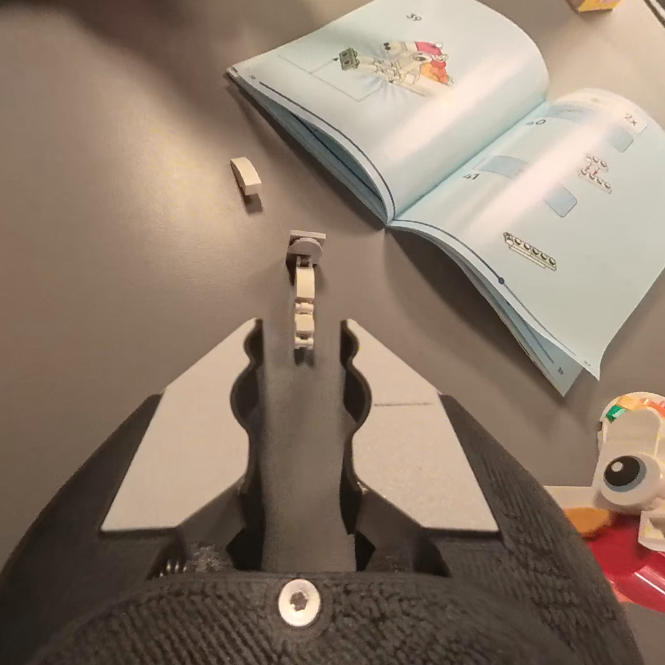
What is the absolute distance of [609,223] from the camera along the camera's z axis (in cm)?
20.6

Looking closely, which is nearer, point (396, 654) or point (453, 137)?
point (396, 654)

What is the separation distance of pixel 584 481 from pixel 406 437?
0.449 ft

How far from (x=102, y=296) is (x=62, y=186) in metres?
0.06

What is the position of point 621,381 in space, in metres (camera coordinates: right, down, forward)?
(0.145, 0.027, 0.195)

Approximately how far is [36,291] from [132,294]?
37mm

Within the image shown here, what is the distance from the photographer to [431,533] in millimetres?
62

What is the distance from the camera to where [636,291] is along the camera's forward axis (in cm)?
20.1

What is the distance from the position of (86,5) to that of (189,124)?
0.315 ft

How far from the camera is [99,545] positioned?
0.181 feet

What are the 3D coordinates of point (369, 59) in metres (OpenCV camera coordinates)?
(0.019, -0.154, 0.217)

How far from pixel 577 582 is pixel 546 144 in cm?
22.8

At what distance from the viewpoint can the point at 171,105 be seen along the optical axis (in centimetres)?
18.8

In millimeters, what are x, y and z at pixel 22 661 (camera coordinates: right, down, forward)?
(-42, 44, 41)

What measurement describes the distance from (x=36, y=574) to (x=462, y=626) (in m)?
0.07

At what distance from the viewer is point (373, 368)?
0.10 meters

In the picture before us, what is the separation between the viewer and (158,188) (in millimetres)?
168

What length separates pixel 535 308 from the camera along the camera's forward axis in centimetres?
17.8

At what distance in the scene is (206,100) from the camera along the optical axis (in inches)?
7.67
